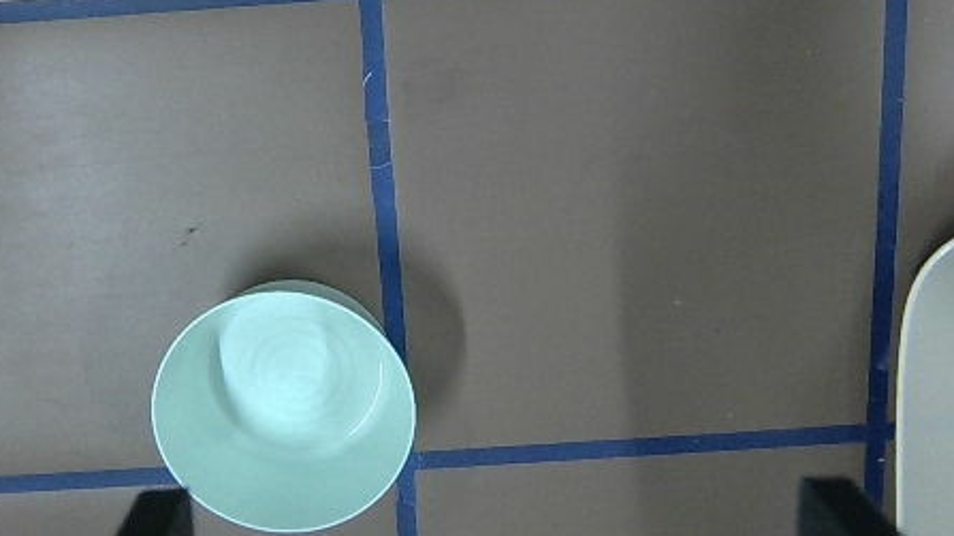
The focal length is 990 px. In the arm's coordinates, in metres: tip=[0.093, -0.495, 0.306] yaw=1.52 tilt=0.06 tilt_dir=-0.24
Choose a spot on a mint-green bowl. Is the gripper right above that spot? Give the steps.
Mint-green bowl: pixel (287, 406)
Going straight down, the gripper lands at: (450, 162)
Offset right in the image ≈ -0.082 m
Offset up in the image ≈ -0.122 m
Image right, in the arm's axes = (cos(yaw), sin(yaw)) = (cos(1.52), sin(1.52)) = (0.051, 0.999)
Image up, in the arm's axes = (-sin(yaw), cos(yaw)) = (-0.999, 0.051)
Move = offset right × image right + offset up × image up = -0.082 × (0.051, 0.999) + (-0.122) × (-0.999, 0.051) = (0.118, -0.088) m
Goal = tip + move = (0.093, -0.495) + (0.118, -0.088) = (0.211, -0.583) m
Length of the move = √(0.118² + (-0.088)²) = 0.147 m
Lined up (within 0.02 m)? 0.147 ≥ 0.02, so no
